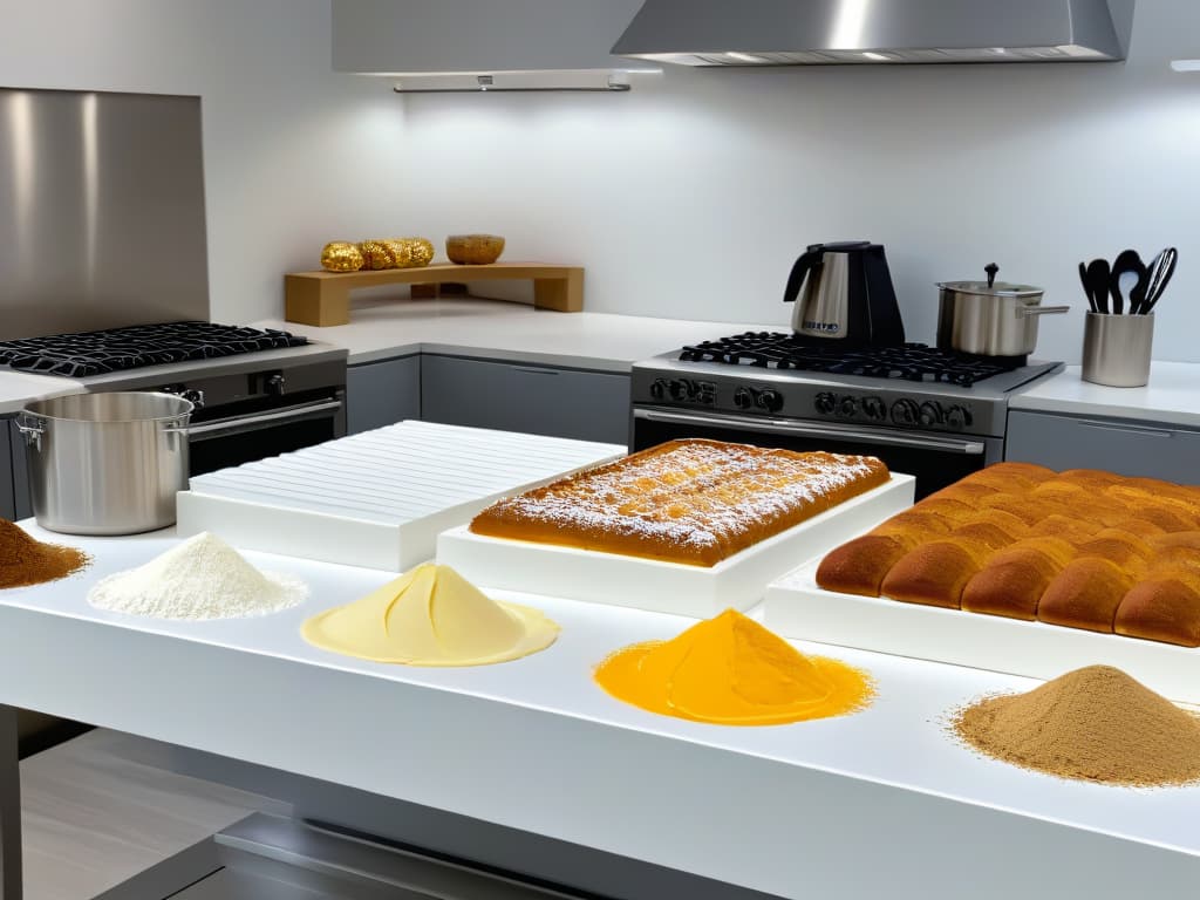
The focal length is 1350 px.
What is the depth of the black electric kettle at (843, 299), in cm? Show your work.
Edge pixels: (783, 297), (897, 297)
Actual span ≈ 31.7 cm
Span in the image = 897 - 783 = 114 px
Depth = focal length × actual span / span in the image = 1350 × 31.7 / 114 = 375.4 cm
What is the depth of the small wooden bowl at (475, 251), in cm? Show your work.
Edge pixels: (445, 249), (504, 249)
Actual span ≈ 20.2 cm
Span in the image = 504 - 445 = 59 px
Depth = focal length × actual span / span in the image = 1350 × 20.2 / 59 = 462.2 cm
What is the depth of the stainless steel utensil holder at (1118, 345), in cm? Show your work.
Edge pixels: (1118, 314), (1118, 388)
Actual span ≈ 18.6 cm
Span in the image = 388 - 314 = 74 px
Depth = focal length × actual span / span in the image = 1350 × 18.6 / 74 = 339.3 cm
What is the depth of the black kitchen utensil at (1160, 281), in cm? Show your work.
Edge pixels: (1166, 247), (1146, 315)
Actual span ≈ 17.9 cm
Span in the image = √((1166 - 1146)² + (315 - 247)²) = 71 px
Depth = focal length × actual span / span in the image = 1350 × 17.9 / 71 = 340.4 cm
